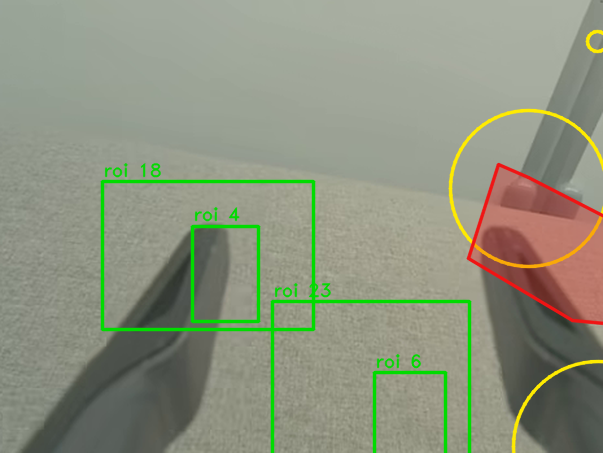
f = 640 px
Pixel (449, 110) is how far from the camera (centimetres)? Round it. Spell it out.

Sixty-seven centimetres.

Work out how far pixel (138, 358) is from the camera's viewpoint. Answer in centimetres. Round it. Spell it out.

Eight centimetres.

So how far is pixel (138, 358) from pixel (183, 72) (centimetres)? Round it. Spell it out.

Sixty-one centimetres.

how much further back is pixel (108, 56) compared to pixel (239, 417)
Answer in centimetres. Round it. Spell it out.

Thirty-nine centimetres.

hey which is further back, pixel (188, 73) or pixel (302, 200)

Pixel (188, 73).

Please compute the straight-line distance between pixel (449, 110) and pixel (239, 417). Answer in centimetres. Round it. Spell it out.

Fifty centimetres.

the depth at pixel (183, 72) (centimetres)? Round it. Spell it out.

Sixty-six centimetres.

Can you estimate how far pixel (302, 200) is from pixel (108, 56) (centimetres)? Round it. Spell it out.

Thirty-five centimetres.

